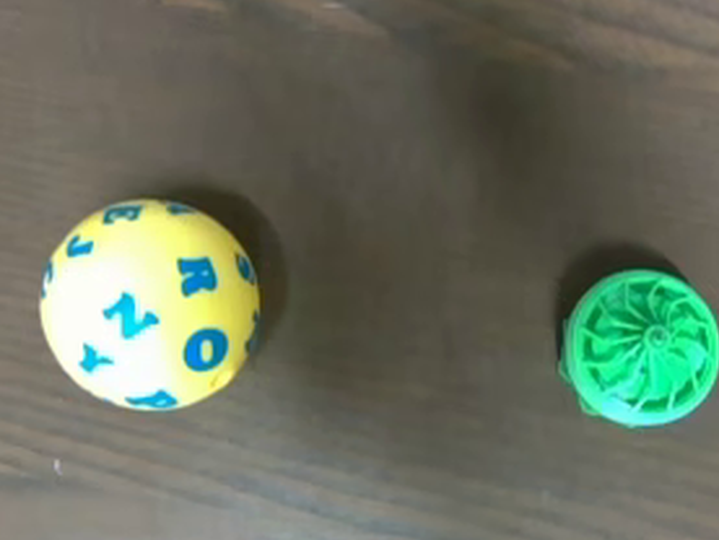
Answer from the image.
Query: Looking at the picture, what's the actual width of the yellow ball? [cm]
Result: Approximately 6.3 centimeters.
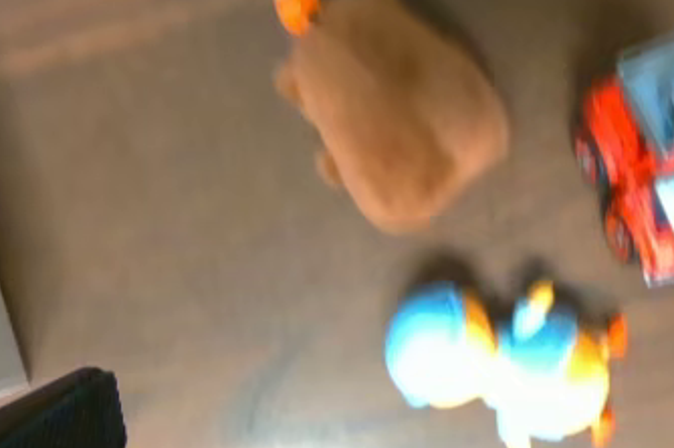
Query: Looking at the picture, what's the actual width of the plush? [cm]
Result: Approximately 7.1 centimeters.
